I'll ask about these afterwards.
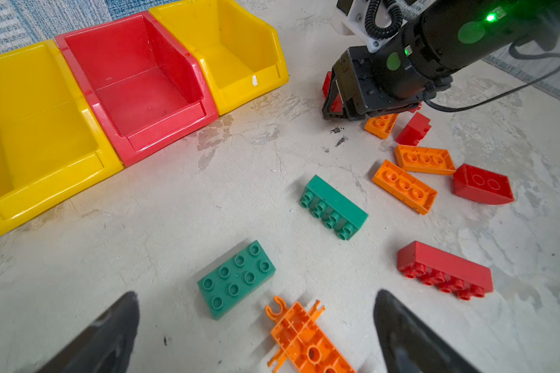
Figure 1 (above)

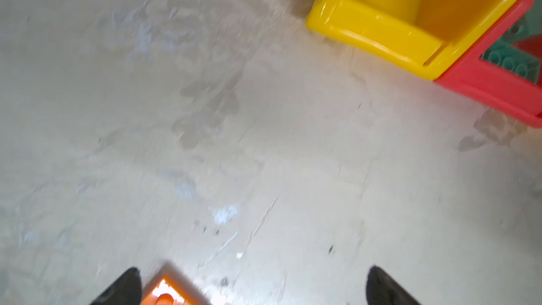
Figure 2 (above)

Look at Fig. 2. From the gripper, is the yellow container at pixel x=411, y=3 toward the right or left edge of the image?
right
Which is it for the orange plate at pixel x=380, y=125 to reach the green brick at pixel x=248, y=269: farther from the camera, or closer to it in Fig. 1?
closer
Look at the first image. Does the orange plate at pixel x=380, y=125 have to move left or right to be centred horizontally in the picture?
left
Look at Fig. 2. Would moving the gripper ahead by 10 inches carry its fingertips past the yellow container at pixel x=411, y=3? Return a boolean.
true
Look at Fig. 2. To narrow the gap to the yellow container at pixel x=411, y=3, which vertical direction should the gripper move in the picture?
up
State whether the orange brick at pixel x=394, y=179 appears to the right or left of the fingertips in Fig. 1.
right
